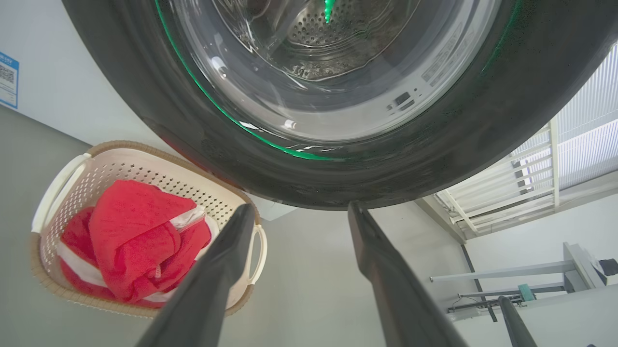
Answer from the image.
Let me know the depth of pixel (86, 310). (Unit: mm) Number only. 335
Please identify which of pixel (276, 281) and pixel (56, 153) is nearest the camera. pixel (56, 153)
Tell me if pixel (319, 315) is nearer to the camera than 500 mm. Write 1 for yes and 0 for no. 0
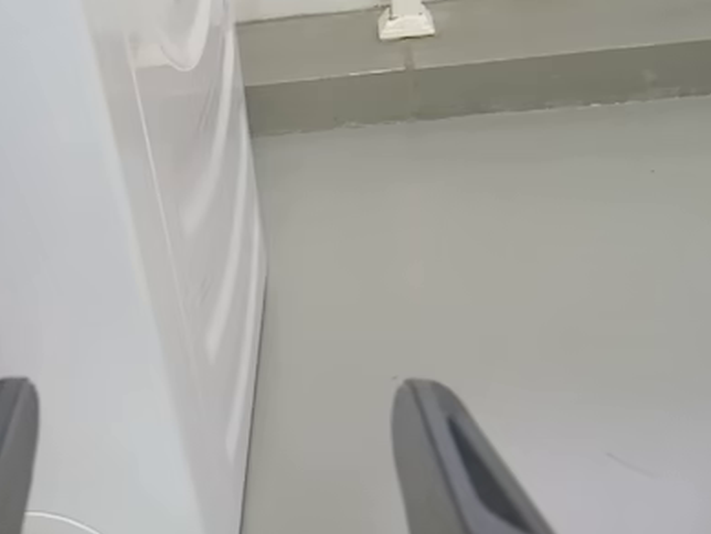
Let me know the depth of pixel (573, 408). (Unit: mm) Number only. 791
Please identify which of pixel (97, 165) and pixel (329, 251) is nearest the camera. pixel (97, 165)
Tell me if pixel (10, 315) is nearer to the camera than 670 mm. Write 1 for yes and 0 for no. 1
